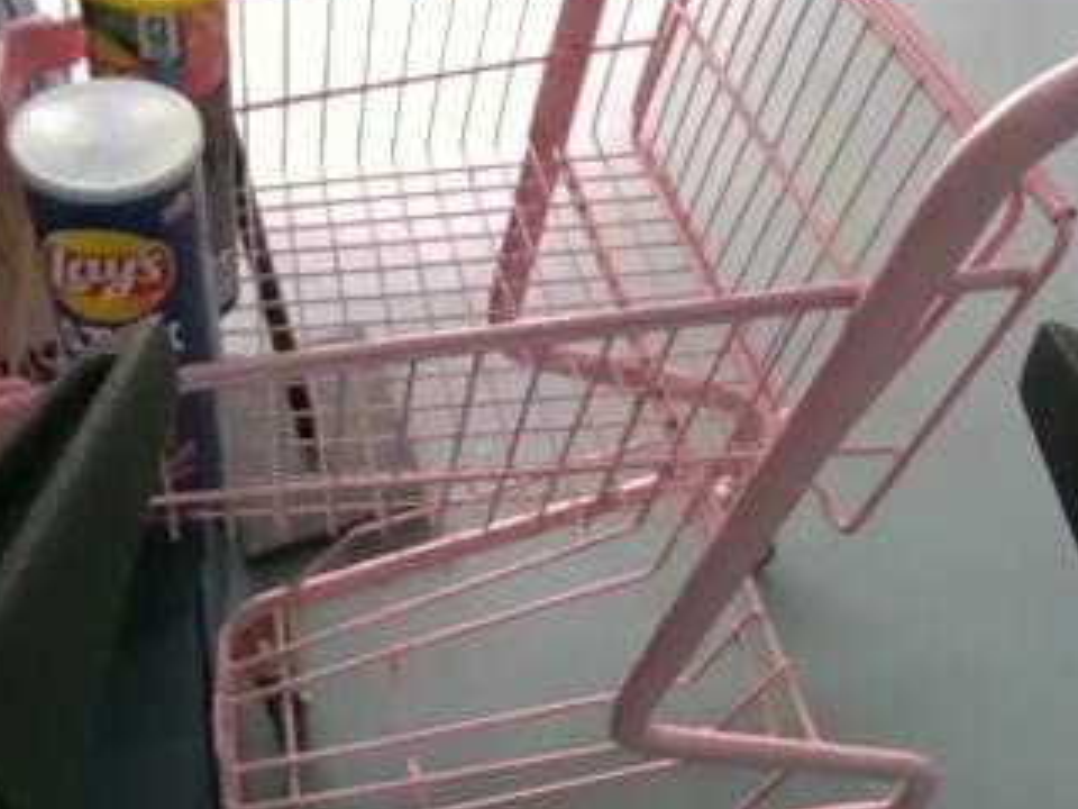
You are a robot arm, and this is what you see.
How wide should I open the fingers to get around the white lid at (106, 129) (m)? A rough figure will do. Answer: roughly 0.07 meters
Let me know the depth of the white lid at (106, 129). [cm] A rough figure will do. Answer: roughly 41 centimeters
